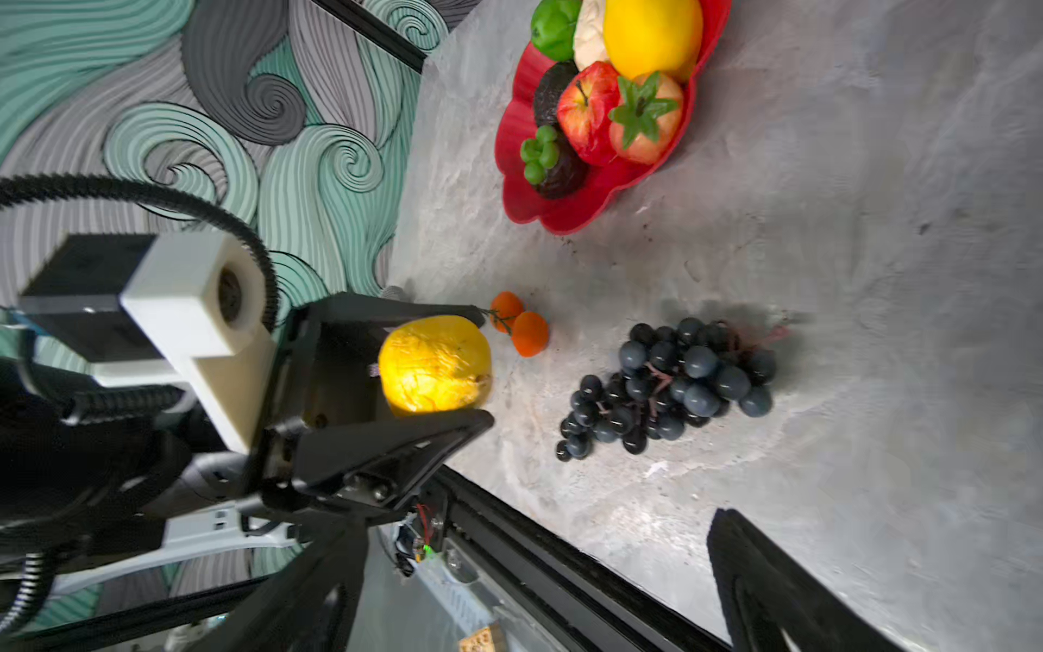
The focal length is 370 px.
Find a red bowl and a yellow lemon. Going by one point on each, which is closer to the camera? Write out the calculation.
Red bowl: pixel (566, 213), depth ≈ 34.9 cm
Yellow lemon: pixel (436, 356), depth ≈ 16.1 cm
Comparison: 16.1 < 34.9
Closer to the camera: yellow lemon
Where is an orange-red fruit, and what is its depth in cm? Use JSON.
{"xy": [530, 333], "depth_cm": 36.3}
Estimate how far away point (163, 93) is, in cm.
56.3
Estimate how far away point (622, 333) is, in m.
0.321
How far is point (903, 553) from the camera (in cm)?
18.2
